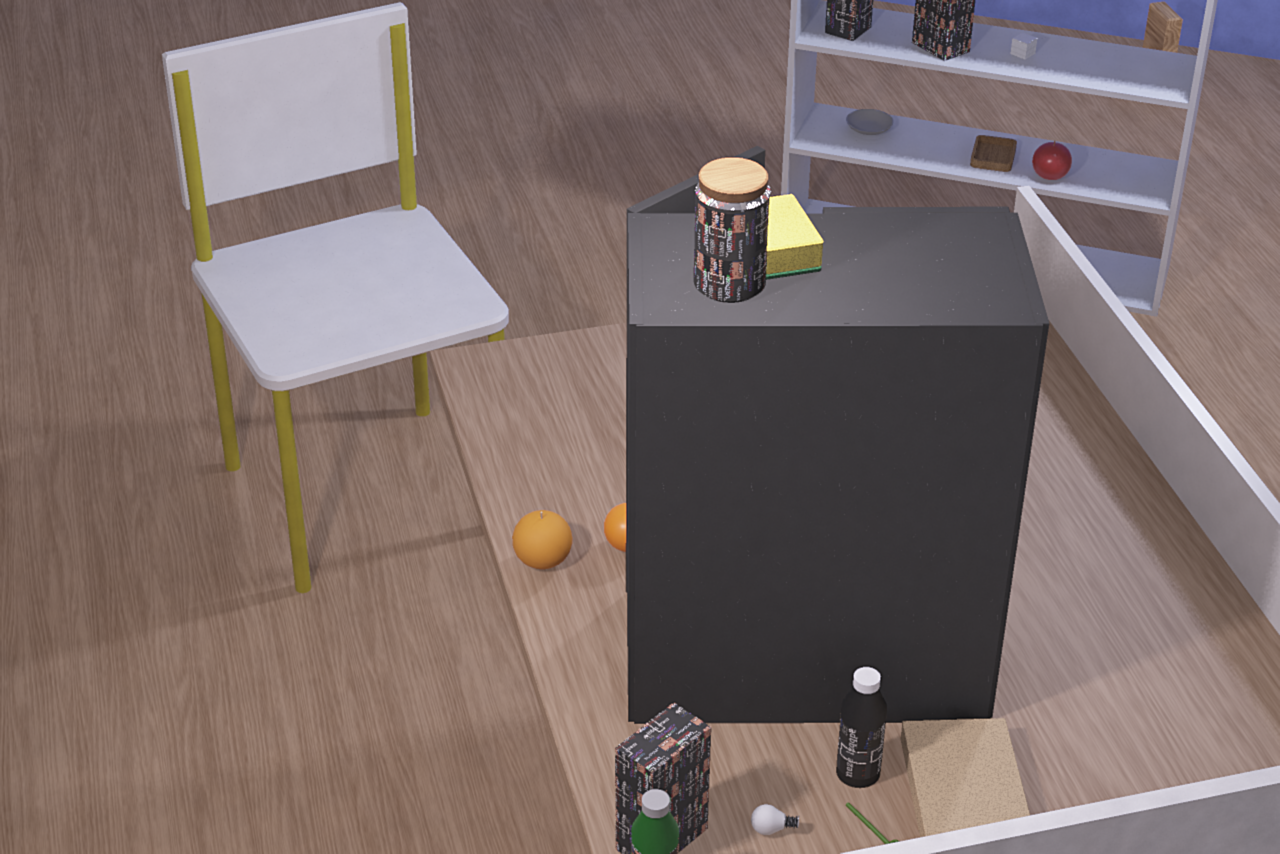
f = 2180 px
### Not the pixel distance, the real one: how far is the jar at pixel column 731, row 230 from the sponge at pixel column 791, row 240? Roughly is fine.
0.1 meters

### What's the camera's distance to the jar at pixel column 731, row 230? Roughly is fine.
2.3 meters

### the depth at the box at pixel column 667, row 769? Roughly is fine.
2.4 meters

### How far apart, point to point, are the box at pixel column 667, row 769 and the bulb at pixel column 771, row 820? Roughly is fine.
0.2 meters

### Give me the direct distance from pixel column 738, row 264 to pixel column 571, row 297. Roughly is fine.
2.2 meters

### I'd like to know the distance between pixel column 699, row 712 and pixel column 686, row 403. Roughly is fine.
0.5 meters

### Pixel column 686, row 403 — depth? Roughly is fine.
2.4 meters

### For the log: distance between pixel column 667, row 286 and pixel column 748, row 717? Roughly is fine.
0.6 meters

